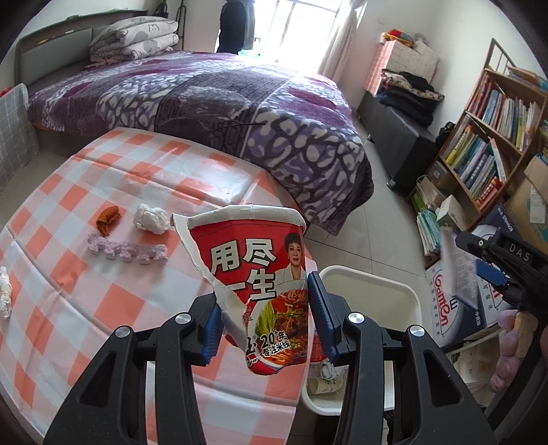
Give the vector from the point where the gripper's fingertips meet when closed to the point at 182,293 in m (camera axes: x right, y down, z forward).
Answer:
(-0.107, 0.047, 0.104)

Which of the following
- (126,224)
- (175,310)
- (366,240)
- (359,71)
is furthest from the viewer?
(359,71)

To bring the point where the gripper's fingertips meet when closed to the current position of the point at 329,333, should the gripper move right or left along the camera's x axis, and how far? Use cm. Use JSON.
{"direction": "right", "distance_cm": 2.3}

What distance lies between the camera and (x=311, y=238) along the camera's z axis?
0.702m

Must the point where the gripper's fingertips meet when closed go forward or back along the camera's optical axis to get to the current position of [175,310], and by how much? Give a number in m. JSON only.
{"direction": "forward", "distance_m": 0.088}

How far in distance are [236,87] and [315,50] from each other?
2016 millimetres

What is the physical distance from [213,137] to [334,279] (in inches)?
15.80

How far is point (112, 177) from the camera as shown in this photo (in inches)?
12.18

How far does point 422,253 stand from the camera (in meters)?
0.809

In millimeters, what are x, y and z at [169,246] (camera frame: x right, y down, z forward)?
(-139, 28, 269)

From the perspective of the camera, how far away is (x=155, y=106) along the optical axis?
431 mm

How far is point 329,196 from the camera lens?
1.492ft

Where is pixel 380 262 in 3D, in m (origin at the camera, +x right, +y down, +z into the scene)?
(0.416, 0.136, 0.711)

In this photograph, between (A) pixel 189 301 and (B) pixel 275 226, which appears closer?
(B) pixel 275 226

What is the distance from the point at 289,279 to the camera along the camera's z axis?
0.327 feet

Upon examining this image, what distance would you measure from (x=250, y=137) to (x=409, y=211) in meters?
1.013

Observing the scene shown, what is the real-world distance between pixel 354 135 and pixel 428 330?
0.737 metres

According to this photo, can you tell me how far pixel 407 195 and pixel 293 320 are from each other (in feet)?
4.260

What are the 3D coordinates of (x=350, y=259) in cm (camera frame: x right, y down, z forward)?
(27.9, 11.3, 68.6)

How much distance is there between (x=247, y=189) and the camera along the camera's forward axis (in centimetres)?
38.0

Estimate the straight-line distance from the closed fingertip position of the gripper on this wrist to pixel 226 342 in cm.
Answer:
13.6

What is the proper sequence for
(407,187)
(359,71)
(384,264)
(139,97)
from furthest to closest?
(359,71), (407,187), (384,264), (139,97)

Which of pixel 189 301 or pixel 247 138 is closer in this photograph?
pixel 189 301

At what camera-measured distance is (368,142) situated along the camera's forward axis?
60.51 inches

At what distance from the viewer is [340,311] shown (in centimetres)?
8.2

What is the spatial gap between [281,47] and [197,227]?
2601 mm

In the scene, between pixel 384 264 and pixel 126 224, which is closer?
pixel 126 224
